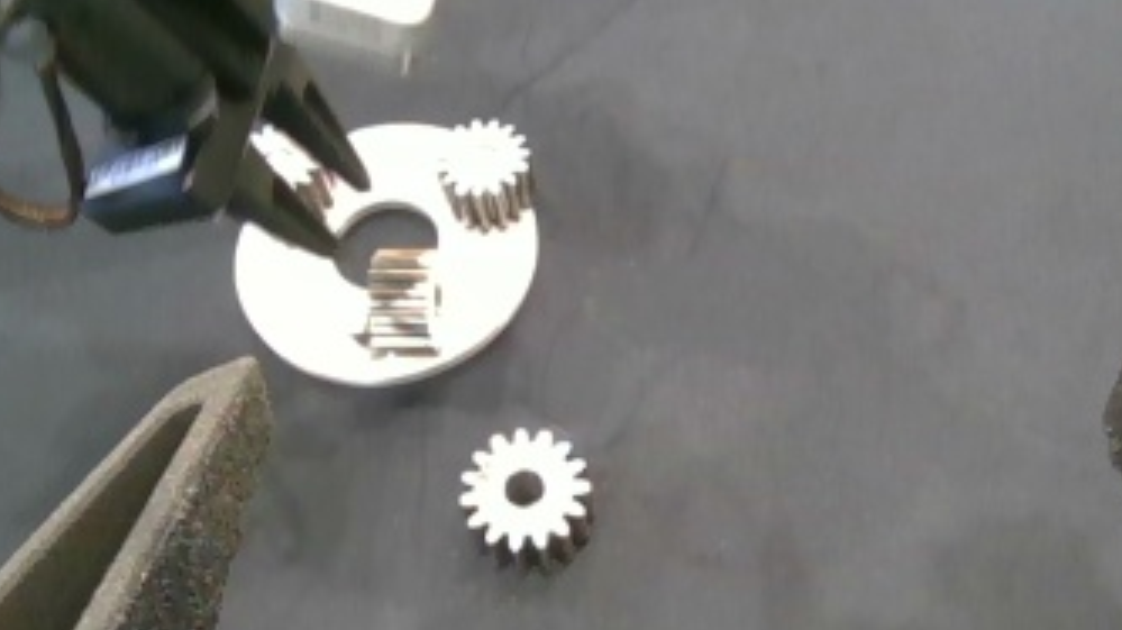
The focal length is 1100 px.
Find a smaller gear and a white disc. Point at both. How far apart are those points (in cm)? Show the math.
Smaller gear: at (530, 510), depth: about 43.1 cm
White disc: at (308, 308), depth: about 48.4 cm
Gap across the image: about 13.3 cm
Depth gap = 48.4 - 43.1 = 5.3 cm
Distance = sqrt(gap across the image^2 + depth gap^2) = sqrt(13.3^2 + 5.3^2) = 14.3 cm
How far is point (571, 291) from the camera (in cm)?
48.7
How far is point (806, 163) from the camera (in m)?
0.507
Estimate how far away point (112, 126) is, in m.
0.346
